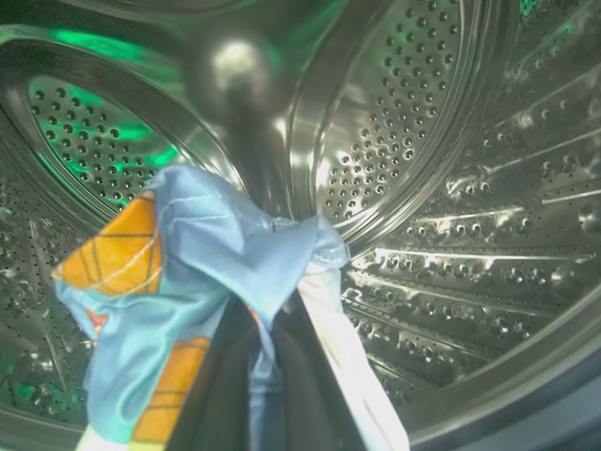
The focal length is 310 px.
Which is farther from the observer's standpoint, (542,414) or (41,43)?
(41,43)

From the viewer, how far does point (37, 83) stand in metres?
0.271

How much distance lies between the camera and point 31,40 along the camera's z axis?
0.249m

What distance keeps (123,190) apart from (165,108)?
0.100 metres

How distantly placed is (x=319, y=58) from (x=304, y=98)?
38 millimetres

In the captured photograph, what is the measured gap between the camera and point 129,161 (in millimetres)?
312

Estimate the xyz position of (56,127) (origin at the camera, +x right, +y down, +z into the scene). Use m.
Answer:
(-0.245, -0.099, 0.287)

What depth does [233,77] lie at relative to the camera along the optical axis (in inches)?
11.34

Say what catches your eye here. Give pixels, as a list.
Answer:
- blue-and-orange garment [199, 262]

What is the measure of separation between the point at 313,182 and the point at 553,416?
0.283 m

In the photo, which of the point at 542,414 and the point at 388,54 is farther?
the point at 388,54

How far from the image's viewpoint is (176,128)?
31.0 centimetres

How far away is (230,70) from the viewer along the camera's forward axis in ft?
0.934

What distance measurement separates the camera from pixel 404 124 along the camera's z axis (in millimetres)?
343

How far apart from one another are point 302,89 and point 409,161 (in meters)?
0.145

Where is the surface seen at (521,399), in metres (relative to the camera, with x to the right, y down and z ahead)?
(0.093, 0.074, 0.129)

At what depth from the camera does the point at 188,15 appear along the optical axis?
0.255 m
